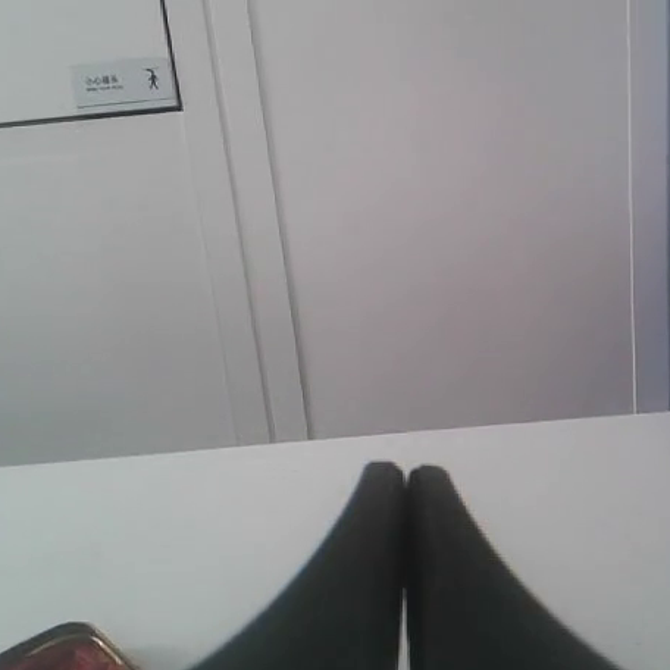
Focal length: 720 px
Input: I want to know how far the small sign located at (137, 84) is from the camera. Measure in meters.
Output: Roughly 1.023 meters.
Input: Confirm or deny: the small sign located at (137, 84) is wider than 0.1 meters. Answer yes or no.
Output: no
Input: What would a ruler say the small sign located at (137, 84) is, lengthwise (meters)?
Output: About 0.143 meters, I think.
